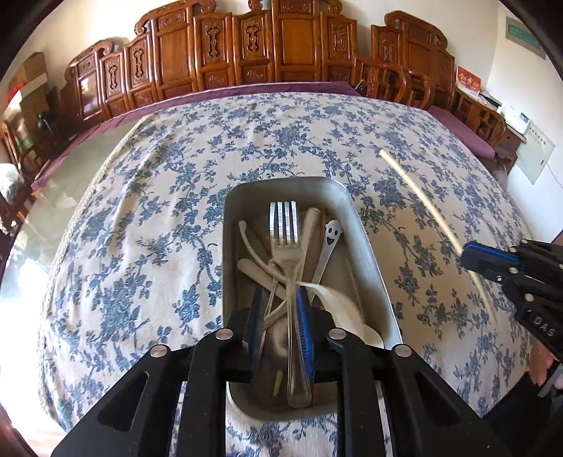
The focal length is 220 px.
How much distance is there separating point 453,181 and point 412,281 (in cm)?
27.4

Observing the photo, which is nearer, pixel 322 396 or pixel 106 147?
pixel 322 396

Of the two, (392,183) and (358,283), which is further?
(392,183)

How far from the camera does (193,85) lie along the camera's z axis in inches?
37.04

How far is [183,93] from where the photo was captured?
959 mm

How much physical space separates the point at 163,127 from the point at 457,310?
666 millimetres

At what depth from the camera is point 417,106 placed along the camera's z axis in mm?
658

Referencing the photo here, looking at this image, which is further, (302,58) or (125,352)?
(302,58)

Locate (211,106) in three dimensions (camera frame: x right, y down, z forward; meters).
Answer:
(-0.192, -0.364, 0.491)

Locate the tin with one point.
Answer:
[365,242]

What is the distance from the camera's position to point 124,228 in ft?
0.82

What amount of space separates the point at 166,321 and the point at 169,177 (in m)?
0.23

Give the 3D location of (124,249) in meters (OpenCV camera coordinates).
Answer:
(-0.206, 0.014, 0.229)

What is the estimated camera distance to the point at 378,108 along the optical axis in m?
0.50

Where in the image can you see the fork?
(285, 242)

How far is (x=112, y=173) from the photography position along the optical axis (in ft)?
1.09

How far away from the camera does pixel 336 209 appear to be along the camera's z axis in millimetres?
235

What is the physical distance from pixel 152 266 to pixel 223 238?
115mm

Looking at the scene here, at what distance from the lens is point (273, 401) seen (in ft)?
0.47
